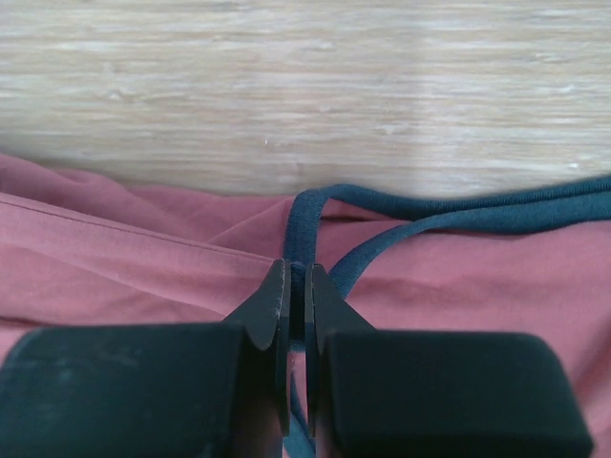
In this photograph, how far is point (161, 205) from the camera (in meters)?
0.20

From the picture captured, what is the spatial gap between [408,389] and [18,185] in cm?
22.3

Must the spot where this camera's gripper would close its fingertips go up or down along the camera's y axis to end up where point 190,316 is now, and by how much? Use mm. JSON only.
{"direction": "down", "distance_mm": 27}

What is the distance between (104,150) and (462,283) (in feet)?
0.71

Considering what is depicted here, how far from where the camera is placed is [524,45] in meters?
0.20

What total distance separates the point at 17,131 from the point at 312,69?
18.2 cm

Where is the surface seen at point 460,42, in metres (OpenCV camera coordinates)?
(0.084, -0.102, 0.202)

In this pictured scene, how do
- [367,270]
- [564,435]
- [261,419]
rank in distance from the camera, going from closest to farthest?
[564,435] < [261,419] < [367,270]

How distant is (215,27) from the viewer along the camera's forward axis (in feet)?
0.69

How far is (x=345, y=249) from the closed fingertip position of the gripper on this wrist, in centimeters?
4.5

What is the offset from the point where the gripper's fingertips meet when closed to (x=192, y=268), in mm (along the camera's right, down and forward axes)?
(-48, 0, 15)

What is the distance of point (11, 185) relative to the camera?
18.7 centimetres

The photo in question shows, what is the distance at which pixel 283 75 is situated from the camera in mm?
211

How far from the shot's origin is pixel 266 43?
210mm

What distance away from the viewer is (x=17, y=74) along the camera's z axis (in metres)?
0.22

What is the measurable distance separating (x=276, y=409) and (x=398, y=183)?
0.15 metres

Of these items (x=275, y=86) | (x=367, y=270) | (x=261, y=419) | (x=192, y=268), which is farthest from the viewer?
(x=275, y=86)

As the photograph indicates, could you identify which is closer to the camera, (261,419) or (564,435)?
(564,435)

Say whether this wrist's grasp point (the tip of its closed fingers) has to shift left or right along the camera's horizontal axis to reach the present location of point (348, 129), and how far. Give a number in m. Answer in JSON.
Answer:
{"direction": "right", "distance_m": 0.026}

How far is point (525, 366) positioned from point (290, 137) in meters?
0.19

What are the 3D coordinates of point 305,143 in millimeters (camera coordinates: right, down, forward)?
(-1, -48, 212)

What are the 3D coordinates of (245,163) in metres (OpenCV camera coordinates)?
(-0.035, -0.037, 0.216)

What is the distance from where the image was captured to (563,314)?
19.0cm

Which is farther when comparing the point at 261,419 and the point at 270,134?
the point at 270,134

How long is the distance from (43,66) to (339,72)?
0.576ft

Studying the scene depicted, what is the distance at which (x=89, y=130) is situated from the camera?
221mm

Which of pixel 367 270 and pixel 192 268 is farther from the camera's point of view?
pixel 367 270
